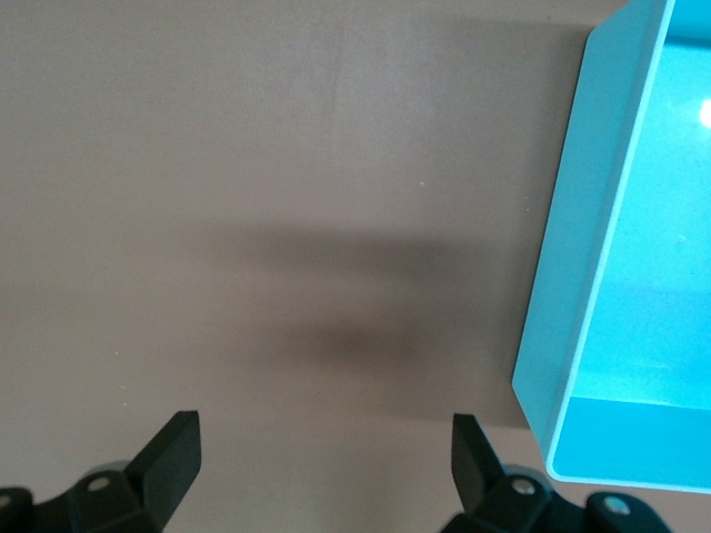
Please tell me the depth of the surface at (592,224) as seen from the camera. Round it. 0.27 metres
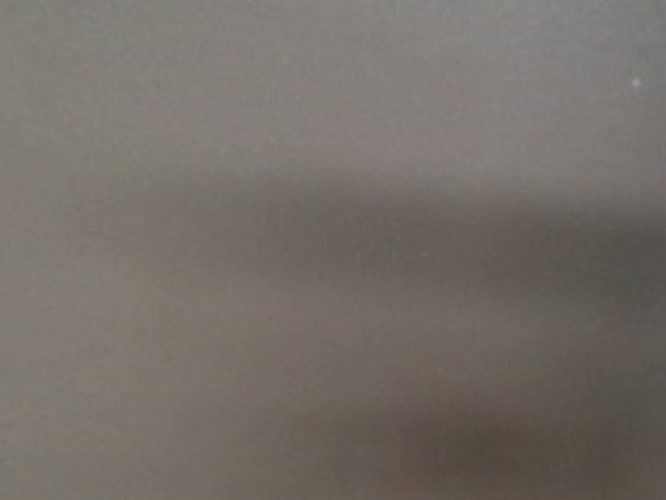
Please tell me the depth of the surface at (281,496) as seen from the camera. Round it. 0.39 metres
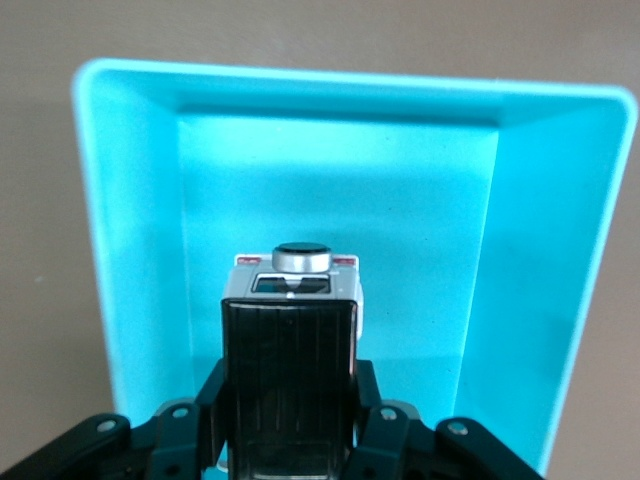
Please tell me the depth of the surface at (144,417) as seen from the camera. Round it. 0.22 metres
